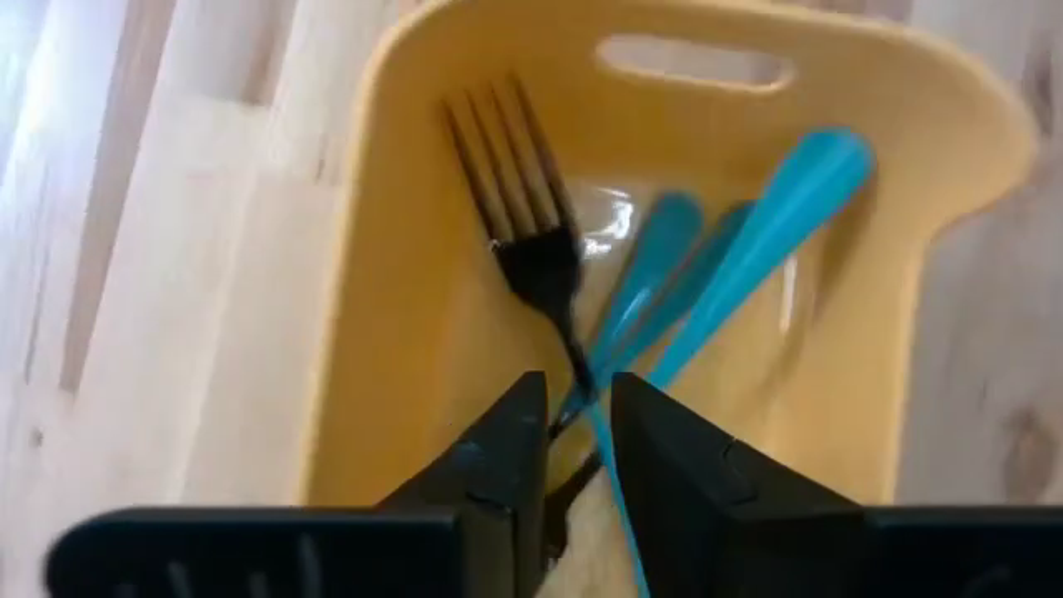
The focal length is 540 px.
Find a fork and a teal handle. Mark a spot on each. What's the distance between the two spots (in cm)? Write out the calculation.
Fork: at (533, 241), depth ≈ 15.8 cm
Teal handle: at (824, 171), depth ≈ 14.1 cm
Offset across the image ≈ 7.9 cm
Depth offset = 15.8 - 14.1 = 1.7 cm
Straight-line distance = √(offset across the image² + depth offset²) = √(7.9² + 1.7²) = 8.1 cm
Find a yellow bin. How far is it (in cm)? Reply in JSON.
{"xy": [437, 339], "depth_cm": 16.9}
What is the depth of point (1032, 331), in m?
0.185
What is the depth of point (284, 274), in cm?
18.4
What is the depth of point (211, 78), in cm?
18.8
